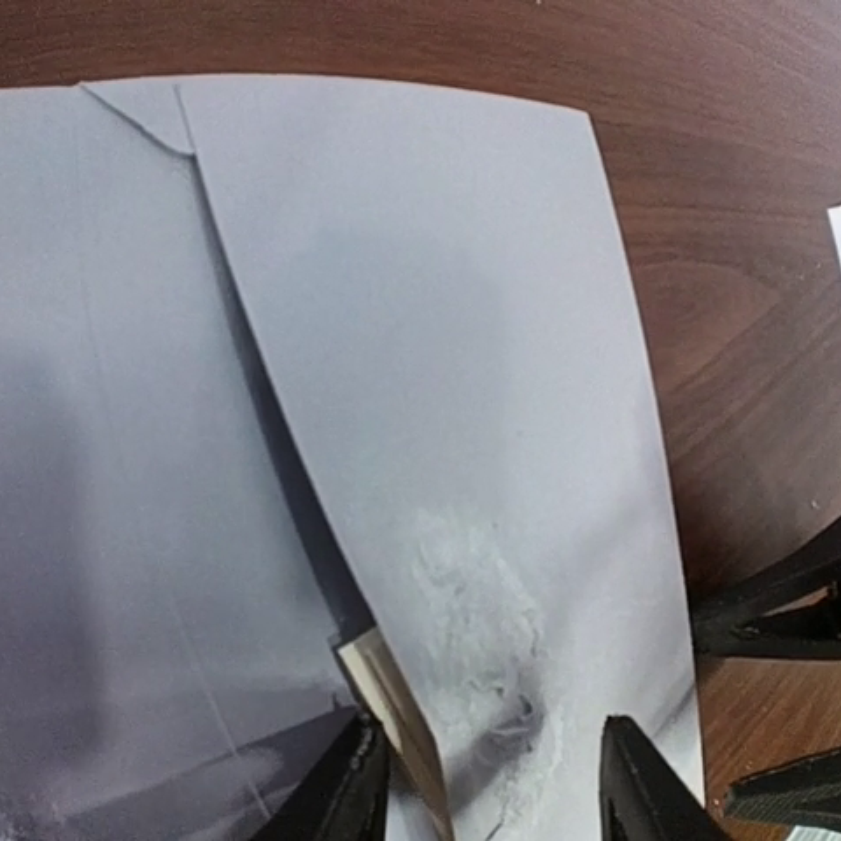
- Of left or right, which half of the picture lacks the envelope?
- Right.
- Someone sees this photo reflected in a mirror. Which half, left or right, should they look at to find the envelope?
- Right.
